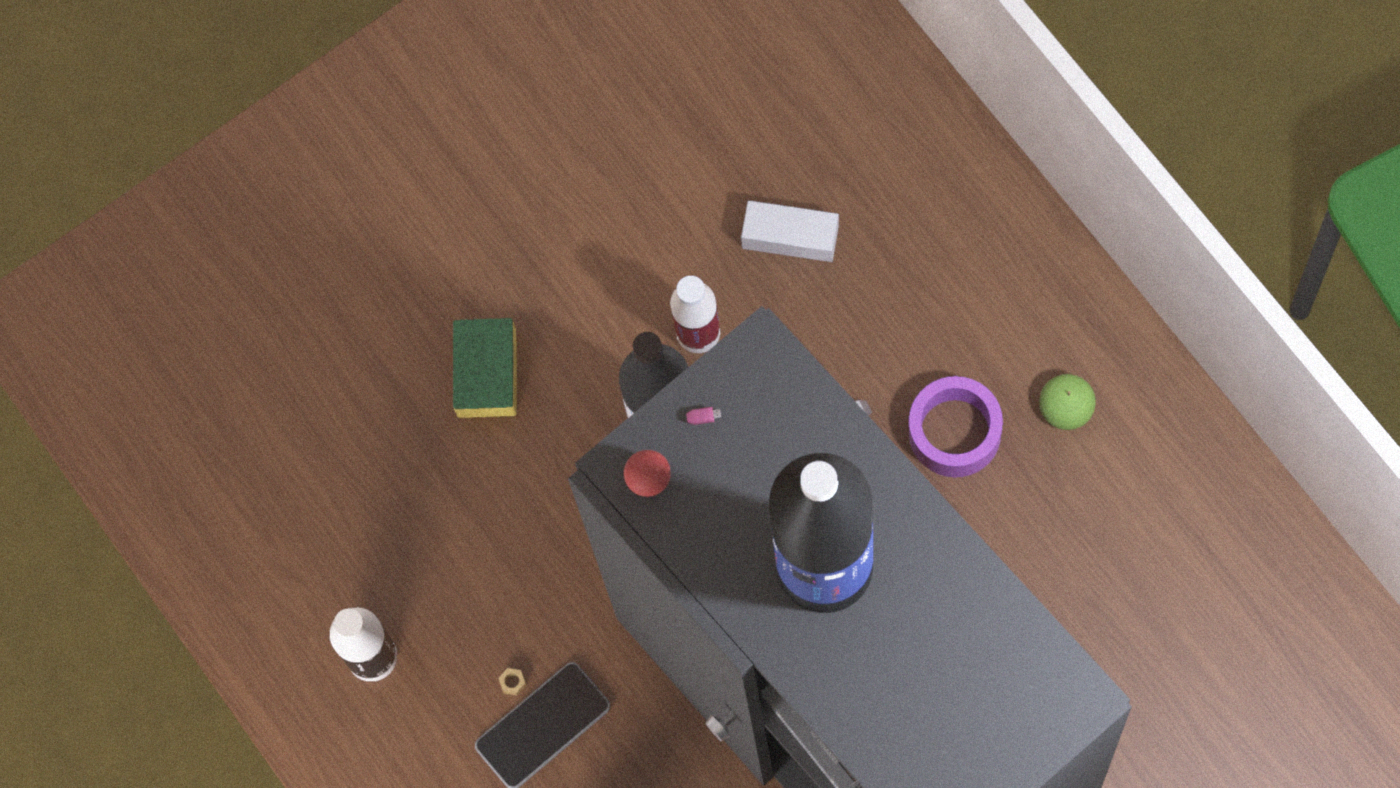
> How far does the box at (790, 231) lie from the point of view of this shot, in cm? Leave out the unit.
376
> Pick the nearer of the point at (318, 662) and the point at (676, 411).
point at (676, 411)
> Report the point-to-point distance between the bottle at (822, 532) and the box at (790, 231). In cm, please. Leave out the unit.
99
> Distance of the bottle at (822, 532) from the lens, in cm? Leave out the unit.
281
